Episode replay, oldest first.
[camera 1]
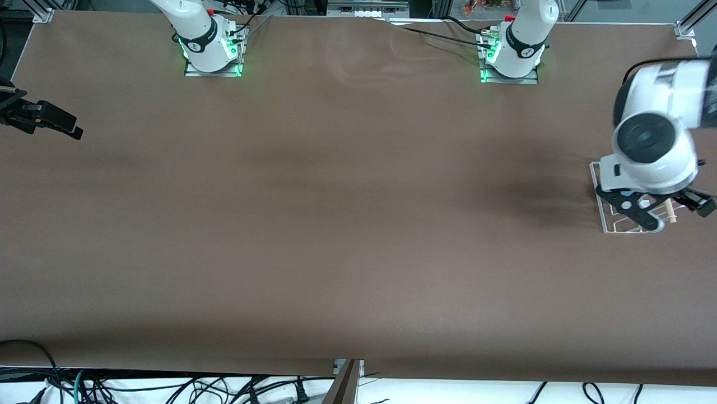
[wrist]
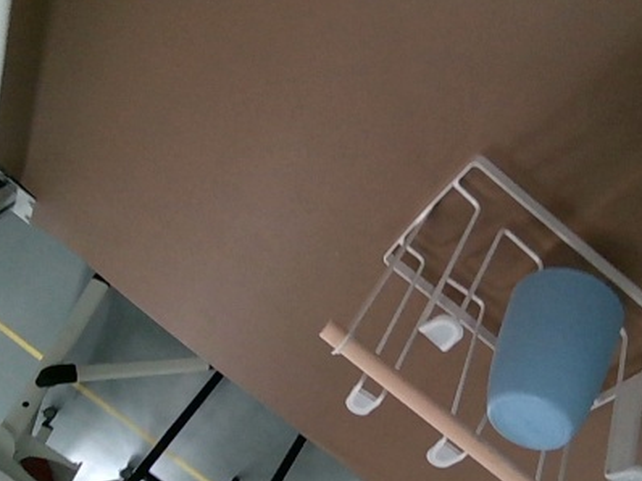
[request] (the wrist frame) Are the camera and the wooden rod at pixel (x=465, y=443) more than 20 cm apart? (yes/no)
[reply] Yes.
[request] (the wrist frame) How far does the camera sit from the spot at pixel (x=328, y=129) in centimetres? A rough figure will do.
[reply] ~50 cm.
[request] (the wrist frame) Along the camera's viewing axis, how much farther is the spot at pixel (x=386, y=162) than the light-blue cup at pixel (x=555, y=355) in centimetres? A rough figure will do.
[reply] ~12 cm.
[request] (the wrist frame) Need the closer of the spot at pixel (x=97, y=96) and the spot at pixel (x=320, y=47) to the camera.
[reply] The spot at pixel (x=320, y=47).
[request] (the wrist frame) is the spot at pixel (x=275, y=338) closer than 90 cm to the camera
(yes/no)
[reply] Yes.
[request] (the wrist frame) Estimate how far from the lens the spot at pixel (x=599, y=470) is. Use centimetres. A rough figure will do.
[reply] ~58 cm.
